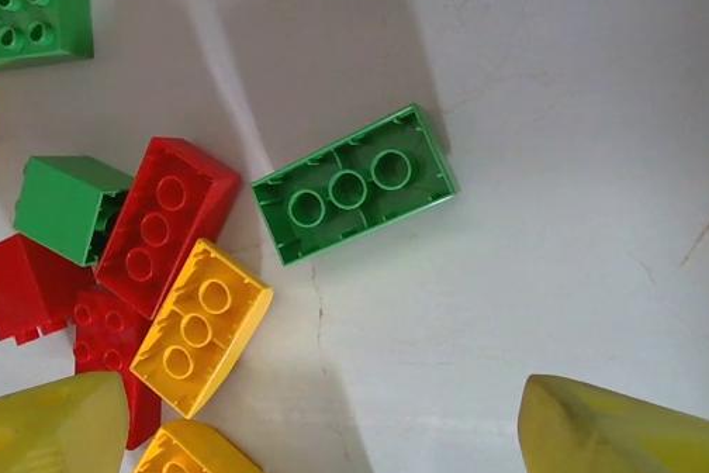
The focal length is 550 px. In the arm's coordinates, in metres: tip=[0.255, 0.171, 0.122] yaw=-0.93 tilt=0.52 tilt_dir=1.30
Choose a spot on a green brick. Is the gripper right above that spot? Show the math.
Green brick: pixel (380, 175)
Going straight down, the gripper lands at: (426, 278)
Gap right in the picture ≈ -0.012 m
Gap up in the picture ≈ 0.037 m
Picture right, in the arm's axes = (cos(yaw), sin(yaw)) = (cos(-0.93), sin(-0.93)) = (0.598, -0.802)
Picture up, in the arm's axes = (-sin(yaw), cos(yaw)) = (0.802, 0.598)
Move = gap right × picture right + gap up × picture up = -0.012 × (0.598, -0.802) + 0.037 × (0.802, 0.598) = (0.022, 0.032) m
New position = tip + move = (0.255, 0.171) + (0.022, 0.032) = (0.277, 0.203) m
Distance to move = √(0.022² + 0.032²) = 0.039 m
Lined up (within 0.02 m)? 0.039 ≥ 0.02, so no
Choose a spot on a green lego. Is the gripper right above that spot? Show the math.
Green lego: pixel (73, 194)
Going straight down, the gripper lands at: (426, 278)
Gap right in the picture ≈ -0.129 m
Gap up in the picture ≈ 0.029 m
Picture right, in the arm's axes = (cos(yaw), sin(yaw)) = (cos(-0.93), sin(-0.93)) = (0.598, -0.802)
Picture up, in the arm's axes = (-sin(yaw), cos(yaw)) = (0.802, 0.598)
Move = gap right × picture right + gap up × picture up = -0.129 × (0.598, -0.802) + 0.029 × (0.802, 0.598) = (-0.054, 0.121) m
New position = tip + move = (0.255, 0.171) + (-0.054, 0.121) = (0.201, 0.292) m
Distance to move = √((-0.054)² + 0.121²) = 0.133 m
Lined up (within 0.02 m)? 0.133 ≥ 0.02, so no
